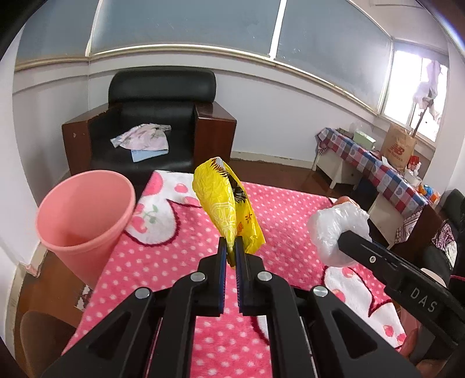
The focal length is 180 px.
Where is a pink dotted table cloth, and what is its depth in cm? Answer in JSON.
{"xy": [170, 233], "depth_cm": 28.4}
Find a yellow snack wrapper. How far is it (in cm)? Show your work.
Pixel: (220, 192)
Endpoints: (210, 218), (248, 199)
Size in pixels = sqrt((248 - 210)^2 + (218 - 199)^2) = 42 px
Physical size ≈ 3.2 cm
Depth = focal length * physical size / size in pixels = 180 * 3.2 / 42 = 13.7 cm
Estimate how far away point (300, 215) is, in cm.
38.2
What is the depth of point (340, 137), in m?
1.441
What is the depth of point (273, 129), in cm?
159.6
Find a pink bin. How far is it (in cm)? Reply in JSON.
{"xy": [84, 214], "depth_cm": 32.7}
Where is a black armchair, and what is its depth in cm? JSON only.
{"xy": [175, 96], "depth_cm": 107.4}
